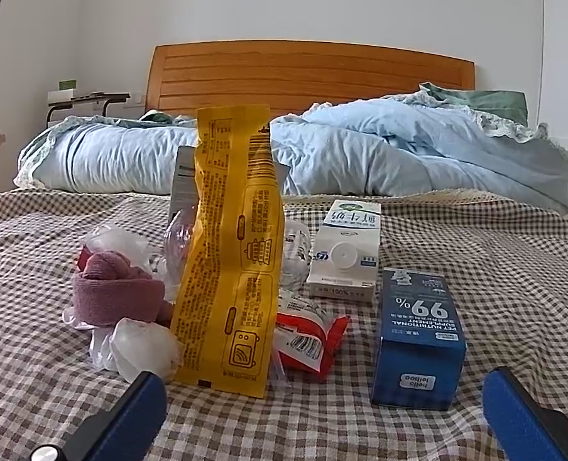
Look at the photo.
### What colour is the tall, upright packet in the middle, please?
The tall packet is yellow.

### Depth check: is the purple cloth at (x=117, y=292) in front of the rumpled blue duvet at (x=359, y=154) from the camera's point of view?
yes

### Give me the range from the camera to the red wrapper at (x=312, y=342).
29.0 cm

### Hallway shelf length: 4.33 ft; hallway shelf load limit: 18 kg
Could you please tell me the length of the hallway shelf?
4.33 ft

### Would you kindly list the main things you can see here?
Yellow packet, blue box, white carton, purple cloth, red and white packet, plastic items, duvet, bedspread, headboard

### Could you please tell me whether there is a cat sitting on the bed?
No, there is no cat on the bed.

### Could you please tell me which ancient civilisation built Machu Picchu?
The Inca

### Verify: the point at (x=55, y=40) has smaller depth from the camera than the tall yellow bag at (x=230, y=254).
no

